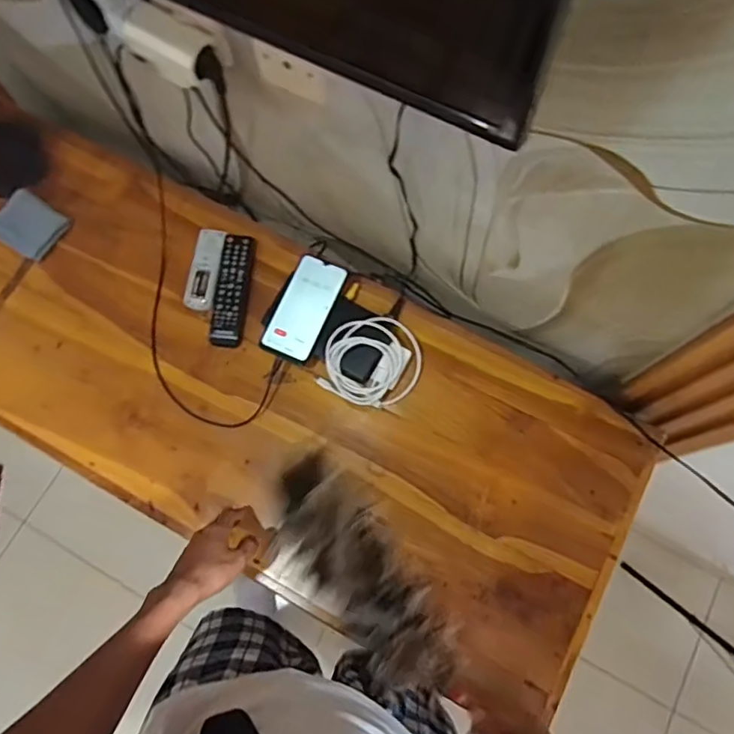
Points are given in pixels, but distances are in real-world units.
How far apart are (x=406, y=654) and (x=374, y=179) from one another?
0.613 metres

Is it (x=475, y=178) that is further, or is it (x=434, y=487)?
(x=434, y=487)

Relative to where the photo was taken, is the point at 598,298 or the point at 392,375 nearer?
the point at 598,298

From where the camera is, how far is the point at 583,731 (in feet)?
4.772

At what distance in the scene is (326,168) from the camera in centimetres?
82.7

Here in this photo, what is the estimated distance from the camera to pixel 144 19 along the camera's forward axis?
0.603 meters

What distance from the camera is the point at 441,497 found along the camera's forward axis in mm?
789

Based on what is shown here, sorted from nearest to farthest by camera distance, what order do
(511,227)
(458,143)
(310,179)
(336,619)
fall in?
(458,143), (511,227), (336,619), (310,179)

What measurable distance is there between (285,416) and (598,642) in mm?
1155

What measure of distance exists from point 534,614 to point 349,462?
11.88 inches

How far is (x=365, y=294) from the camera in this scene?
0.846m

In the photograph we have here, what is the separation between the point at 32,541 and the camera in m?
1.546

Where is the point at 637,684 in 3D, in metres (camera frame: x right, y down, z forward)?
(0.653, 0.767, 1.423)

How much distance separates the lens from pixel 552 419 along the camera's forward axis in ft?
2.616

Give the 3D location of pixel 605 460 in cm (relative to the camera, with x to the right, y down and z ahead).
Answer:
(32.0, 12.5, 78.6)

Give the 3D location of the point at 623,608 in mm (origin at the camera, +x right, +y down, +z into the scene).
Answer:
(645, 607, 1477)

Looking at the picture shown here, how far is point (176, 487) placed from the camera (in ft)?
2.644

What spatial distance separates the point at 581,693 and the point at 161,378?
1.328 metres

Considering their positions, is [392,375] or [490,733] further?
[392,375]

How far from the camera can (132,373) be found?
2.696ft

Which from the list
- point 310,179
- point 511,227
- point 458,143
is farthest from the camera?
point 310,179

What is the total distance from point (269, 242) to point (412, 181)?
0.908ft

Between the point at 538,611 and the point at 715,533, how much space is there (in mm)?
913
